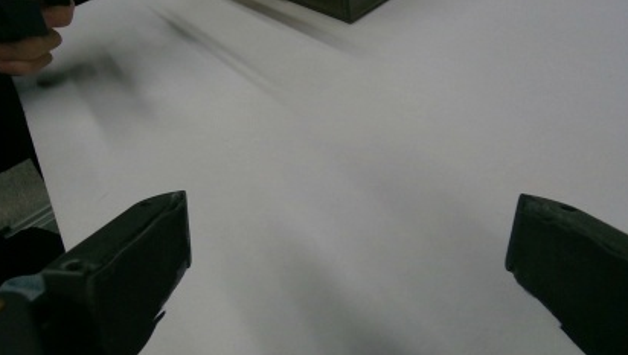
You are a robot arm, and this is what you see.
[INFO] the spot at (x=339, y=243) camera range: 16.8 centimeters.
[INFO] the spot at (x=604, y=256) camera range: 6.5 centimeters.
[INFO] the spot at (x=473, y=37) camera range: 24.4 centimeters.
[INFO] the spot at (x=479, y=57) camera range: 23.0 centimeters.
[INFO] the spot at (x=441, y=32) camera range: 25.6 centimeters.
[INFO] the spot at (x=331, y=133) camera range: 21.5 centimeters.
